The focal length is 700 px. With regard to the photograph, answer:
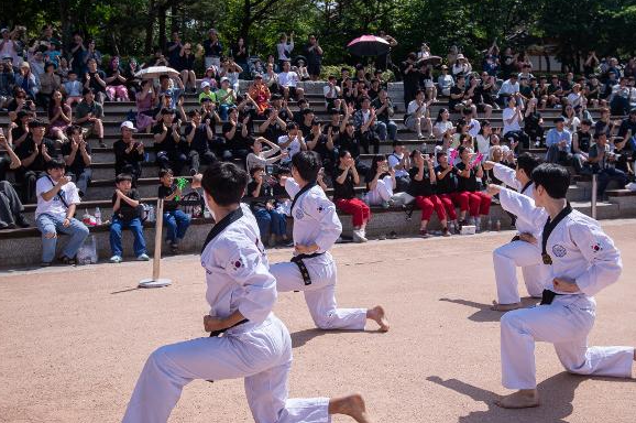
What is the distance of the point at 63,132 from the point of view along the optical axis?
12871mm

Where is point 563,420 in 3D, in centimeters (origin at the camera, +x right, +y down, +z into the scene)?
(166, 140, 465)

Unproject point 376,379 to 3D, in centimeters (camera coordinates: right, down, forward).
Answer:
(46, 131, 546)

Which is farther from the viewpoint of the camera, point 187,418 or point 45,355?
point 45,355

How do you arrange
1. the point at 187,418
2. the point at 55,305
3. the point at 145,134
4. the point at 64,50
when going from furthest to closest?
the point at 64,50
the point at 145,134
the point at 55,305
the point at 187,418

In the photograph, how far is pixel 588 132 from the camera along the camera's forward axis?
1710 cm

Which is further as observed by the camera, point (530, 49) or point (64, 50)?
point (530, 49)

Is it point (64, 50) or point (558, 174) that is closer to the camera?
point (558, 174)

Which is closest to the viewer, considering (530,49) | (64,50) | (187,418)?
(187,418)

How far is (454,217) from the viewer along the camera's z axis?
1374 cm

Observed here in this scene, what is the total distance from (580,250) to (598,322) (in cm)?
236

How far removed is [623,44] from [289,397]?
2778cm

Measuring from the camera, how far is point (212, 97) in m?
15.7

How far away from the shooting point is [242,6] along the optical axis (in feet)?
93.0

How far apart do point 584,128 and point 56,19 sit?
18073 millimetres

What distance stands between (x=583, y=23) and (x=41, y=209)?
24.7 metres

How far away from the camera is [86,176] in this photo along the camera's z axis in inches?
489

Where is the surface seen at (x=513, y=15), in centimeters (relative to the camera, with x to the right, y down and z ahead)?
(811, -811, 2832)

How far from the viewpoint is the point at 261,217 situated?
12066 mm

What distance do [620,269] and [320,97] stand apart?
15.2 meters

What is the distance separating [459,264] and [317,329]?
4.11 m

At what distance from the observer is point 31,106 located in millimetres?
13673

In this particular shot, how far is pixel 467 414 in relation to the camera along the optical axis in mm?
4798
